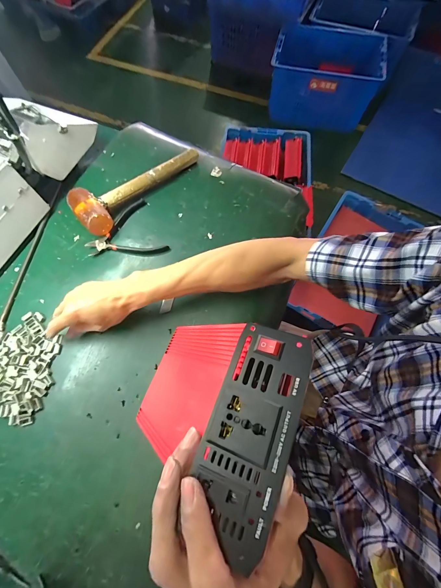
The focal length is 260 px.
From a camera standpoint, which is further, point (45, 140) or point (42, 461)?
point (45, 140)

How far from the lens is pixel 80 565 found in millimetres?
331

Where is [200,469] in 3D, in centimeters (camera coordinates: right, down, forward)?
(-1.3, 11.3, 16.4)

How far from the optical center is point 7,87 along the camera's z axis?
57.5 centimetres

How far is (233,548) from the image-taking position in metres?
0.148

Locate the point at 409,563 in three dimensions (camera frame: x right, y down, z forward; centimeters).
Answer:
(15.5, 22.1, 20.9)

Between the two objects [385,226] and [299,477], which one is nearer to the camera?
[299,477]

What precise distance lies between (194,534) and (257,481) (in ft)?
0.148

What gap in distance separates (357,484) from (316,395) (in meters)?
0.193

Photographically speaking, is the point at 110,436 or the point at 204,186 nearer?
the point at 110,436

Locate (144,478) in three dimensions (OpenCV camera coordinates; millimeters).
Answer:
(-109, 265, 368)

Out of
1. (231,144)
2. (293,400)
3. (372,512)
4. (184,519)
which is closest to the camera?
(184,519)

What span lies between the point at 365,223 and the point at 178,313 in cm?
102.6

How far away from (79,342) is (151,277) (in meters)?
0.177

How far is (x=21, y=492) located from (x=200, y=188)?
1.934 feet

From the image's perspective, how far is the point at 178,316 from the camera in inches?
17.79

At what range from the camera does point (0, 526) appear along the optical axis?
345 mm

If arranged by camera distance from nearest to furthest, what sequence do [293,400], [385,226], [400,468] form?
1. [293,400]
2. [400,468]
3. [385,226]

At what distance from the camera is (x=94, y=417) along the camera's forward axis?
1.297ft

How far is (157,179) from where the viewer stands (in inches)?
20.74

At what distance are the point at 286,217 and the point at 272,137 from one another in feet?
2.784

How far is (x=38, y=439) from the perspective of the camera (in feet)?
1.252

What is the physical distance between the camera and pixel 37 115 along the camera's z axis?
53.4cm
